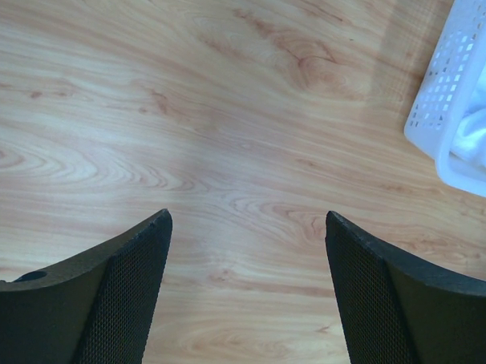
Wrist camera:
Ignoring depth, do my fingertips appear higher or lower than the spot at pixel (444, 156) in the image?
lower

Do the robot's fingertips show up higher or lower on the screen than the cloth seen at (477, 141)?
lower

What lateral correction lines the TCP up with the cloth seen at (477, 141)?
right: 26.8cm

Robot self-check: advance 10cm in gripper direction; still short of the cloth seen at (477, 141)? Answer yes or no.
yes

